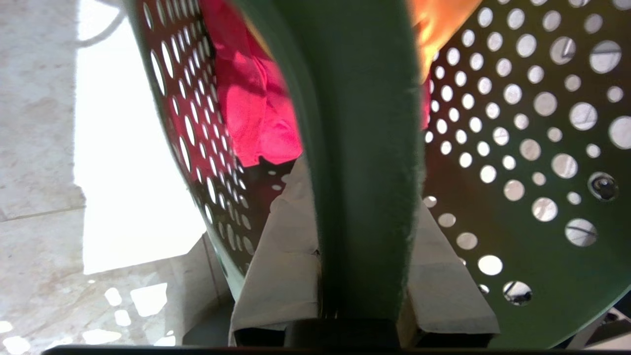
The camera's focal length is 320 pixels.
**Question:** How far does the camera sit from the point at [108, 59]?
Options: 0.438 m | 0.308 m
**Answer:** 0.308 m

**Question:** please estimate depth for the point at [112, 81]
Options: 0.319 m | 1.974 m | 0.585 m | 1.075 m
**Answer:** 0.319 m

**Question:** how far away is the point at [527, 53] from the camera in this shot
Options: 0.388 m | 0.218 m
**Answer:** 0.218 m

